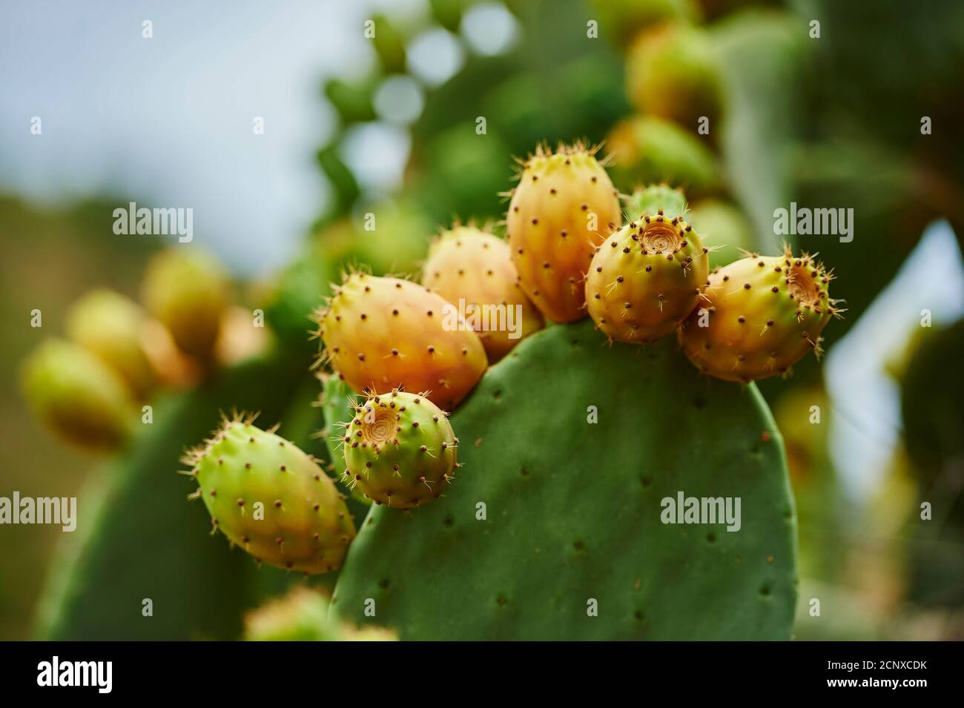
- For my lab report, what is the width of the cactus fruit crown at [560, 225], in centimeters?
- Approximately 4.4 centimeters
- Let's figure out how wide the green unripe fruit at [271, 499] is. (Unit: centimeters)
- Approximately 4.6 centimeters
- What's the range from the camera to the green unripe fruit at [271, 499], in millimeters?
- Approximately 579 millimeters
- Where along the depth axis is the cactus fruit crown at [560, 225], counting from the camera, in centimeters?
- Approximately 60.0 centimeters
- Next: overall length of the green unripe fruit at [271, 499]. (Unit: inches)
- Approximately 2.8 inches
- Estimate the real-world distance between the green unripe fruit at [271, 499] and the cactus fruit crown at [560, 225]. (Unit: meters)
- Approximately 0.160 meters
